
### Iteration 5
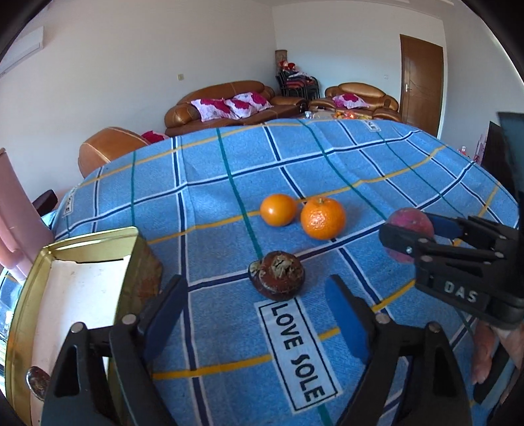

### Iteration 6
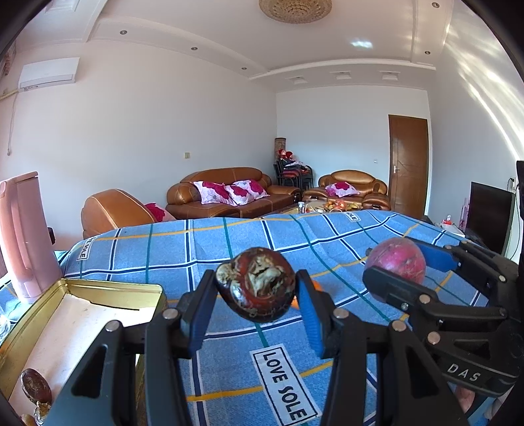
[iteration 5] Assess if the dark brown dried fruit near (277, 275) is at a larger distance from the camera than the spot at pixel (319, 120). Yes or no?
No.

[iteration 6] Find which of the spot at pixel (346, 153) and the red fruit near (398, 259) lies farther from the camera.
spot at pixel (346, 153)

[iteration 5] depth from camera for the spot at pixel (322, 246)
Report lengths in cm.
19.5

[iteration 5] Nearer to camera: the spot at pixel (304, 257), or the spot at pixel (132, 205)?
spot at pixel (304, 257)

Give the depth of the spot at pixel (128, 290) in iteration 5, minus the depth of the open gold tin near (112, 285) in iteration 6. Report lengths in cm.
-8.1

